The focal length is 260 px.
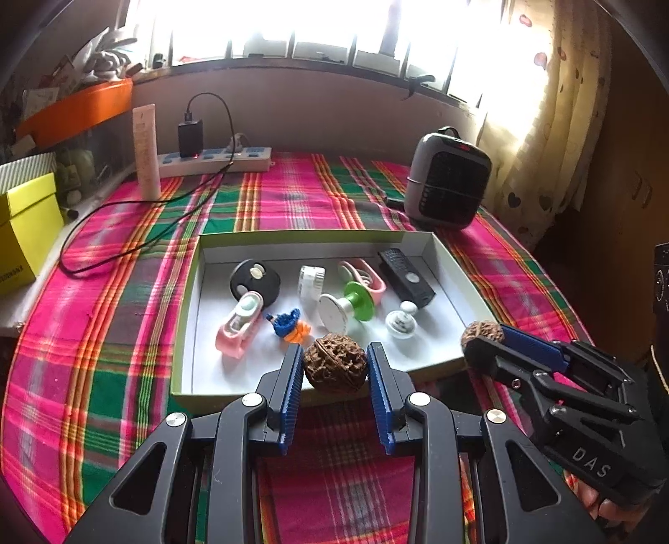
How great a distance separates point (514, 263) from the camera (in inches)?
13.33

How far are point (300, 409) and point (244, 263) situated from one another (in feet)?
0.39

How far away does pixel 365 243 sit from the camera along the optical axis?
256 millimetres

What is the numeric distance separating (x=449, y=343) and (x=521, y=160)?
716mm

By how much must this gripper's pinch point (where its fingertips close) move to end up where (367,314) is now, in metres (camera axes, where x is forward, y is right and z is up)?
(0.064, 0.026, 0.012)

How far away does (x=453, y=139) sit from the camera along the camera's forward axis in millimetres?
276

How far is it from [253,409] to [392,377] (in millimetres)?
51

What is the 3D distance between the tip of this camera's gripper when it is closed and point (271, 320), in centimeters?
6.8

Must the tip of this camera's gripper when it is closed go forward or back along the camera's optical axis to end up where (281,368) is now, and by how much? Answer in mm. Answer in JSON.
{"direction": "back", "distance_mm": 34}

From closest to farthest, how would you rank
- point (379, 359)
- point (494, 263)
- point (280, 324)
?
point (379, 359), point (280, 324), point (494, 263)

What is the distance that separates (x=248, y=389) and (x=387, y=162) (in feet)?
2.06

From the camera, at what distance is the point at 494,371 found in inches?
4.30

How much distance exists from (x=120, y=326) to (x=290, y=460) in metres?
0.17

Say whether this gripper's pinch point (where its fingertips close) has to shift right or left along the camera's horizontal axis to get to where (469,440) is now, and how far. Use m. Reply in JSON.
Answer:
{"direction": "right", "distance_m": 0.042}

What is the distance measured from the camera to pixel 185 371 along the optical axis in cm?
13.8

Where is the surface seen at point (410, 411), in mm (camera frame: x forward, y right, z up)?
(73, 24, -40)

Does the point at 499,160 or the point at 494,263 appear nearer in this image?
the point at 494,263

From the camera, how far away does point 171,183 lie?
0.35 metres

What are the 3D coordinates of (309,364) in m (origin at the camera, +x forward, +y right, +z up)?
(0.110, -0.011, -0.035)

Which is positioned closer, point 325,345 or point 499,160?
point 325,345

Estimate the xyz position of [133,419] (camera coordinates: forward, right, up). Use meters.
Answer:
(0.117, -0.137, -0.092)

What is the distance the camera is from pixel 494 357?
4.44 inches

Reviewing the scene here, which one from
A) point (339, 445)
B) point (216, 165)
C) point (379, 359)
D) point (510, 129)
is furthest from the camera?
point (510, 129)

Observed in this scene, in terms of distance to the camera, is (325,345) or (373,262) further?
(373,262)

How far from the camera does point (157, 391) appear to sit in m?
0.14

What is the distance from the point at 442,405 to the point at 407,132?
67.1 cm

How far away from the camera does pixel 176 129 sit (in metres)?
0.42
